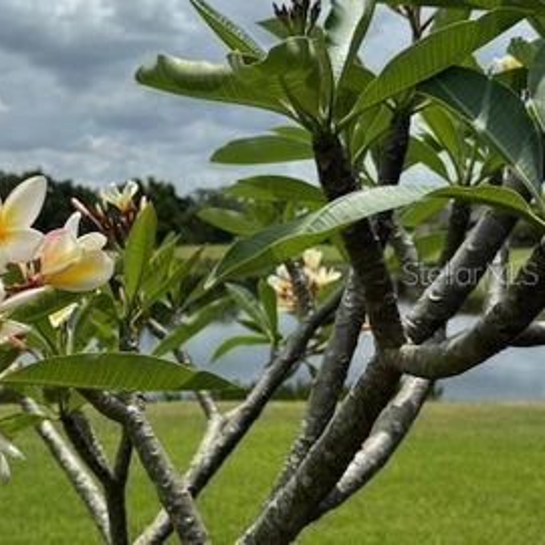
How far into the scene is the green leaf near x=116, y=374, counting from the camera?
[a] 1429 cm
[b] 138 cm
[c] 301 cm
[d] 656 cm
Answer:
b
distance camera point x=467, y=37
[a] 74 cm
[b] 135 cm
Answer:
b
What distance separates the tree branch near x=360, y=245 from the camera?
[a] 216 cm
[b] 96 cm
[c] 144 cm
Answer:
c
